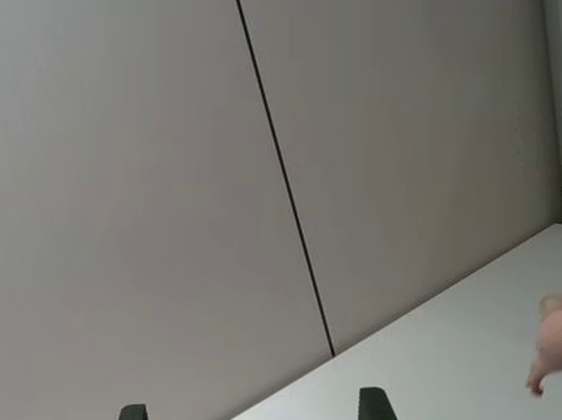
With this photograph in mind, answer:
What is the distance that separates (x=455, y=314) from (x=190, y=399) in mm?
325

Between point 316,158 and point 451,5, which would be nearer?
point 316,158

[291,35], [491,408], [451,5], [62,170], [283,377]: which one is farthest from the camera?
[451,5]

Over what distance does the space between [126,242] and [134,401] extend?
15.7cm

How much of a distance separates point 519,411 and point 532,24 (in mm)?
515

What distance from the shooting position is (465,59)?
0.670 m

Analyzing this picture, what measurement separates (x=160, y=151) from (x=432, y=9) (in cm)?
37.4

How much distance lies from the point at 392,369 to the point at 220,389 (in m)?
0.183

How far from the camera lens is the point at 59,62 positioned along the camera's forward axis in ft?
1.395

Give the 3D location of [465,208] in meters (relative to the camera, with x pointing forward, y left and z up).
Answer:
(0.702, -0.241, 0.001)

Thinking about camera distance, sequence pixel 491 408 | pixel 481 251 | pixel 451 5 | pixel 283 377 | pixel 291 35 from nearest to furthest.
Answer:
pixel 491 408, pixel 291 35, pixel 283 377, pixel 451 5, pixel 481 251

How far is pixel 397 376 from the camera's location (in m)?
0.536

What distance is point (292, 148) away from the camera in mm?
555

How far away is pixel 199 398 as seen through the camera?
52.1 cm

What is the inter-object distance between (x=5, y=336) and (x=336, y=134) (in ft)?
1.275

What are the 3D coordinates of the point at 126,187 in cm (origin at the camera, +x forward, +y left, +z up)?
(46.4, 14.1, 2.0)

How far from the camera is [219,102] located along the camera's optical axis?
1.658 feet

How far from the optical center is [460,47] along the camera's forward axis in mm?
663

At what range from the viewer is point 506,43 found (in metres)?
0.704

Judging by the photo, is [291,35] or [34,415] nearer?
[34,415]

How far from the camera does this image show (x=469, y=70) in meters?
0.676

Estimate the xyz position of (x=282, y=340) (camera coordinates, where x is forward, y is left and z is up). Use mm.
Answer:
(570, -1, -146)

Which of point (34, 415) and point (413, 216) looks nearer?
point (34, 415)
